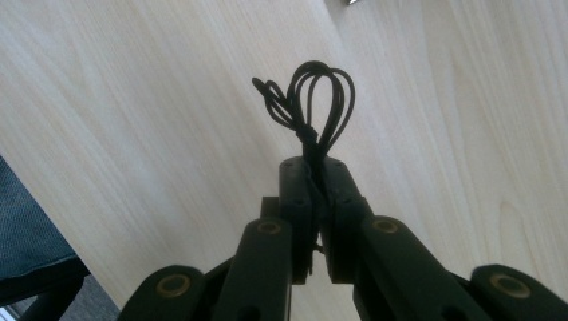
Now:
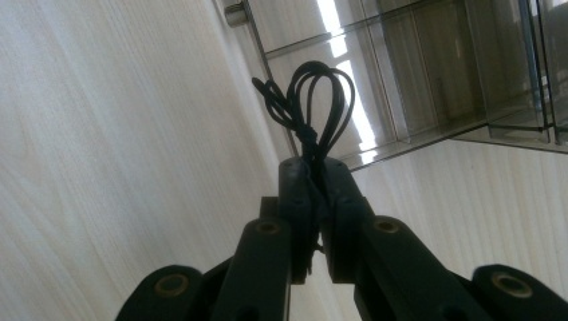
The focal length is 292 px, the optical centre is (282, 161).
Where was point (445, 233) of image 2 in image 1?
[526, 70]
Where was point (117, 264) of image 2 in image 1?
[145, 127]
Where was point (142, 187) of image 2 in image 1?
[163, 29]
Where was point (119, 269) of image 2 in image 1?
[148, 133]
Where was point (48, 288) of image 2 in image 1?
[77, 159]
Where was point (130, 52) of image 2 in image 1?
out of view
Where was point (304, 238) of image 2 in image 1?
on the gripper
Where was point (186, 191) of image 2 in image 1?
[213, 31]
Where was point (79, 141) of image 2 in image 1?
out of view
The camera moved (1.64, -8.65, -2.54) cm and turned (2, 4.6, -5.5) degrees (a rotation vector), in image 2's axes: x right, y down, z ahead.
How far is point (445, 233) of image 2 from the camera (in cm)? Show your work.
Match in image 1: (526, 70)
Lens distortion: small
Corrected for the turn = (526, 70) rotated by (-2, -4.6, 5.5) degrees = (493, 107)
Shift in y = 107 - 233 = -126 px
Pixels from centre = 107 - 161 = -54 px
Depth = (focal length · move down - pixels from centre · move ahead) / shift = (292 · (-8.65) - (-54) · (-2.54)) / (-126) = (-2525.8 - 137.16) / (-126) = -2662.96 / (-126) = 21.1 cm
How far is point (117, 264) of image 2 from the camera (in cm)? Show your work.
Match in image 1: (145, 127)
Lens distortion: small
Corrected for the turn = (145, 127) rotated by (-2, -4.6, 5.5) degrees = (120, 121)
Shift in y = 121 - 264 = -143 px
Pixels from centre = 121 - 161 = -40 px
Depth = (focal length · move down - pixels from centre · move ahead) / shift = (292 · (-8.65) - (-40) · (-2.54)) / (-143) = (-2525.8 - 101.6) / (-143) = -2627.4 / (-143) = 18.4 cm
